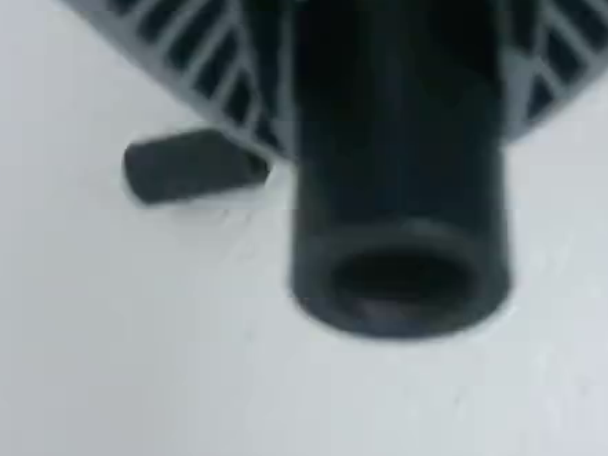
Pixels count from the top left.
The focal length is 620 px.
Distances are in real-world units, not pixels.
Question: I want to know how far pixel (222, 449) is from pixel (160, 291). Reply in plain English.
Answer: It comes to 7.9 centimeters.

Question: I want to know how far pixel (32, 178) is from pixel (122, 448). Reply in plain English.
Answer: It comes to 13.2 centimeters.

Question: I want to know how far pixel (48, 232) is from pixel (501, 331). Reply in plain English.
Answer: It comes to 22.4 centimeters.

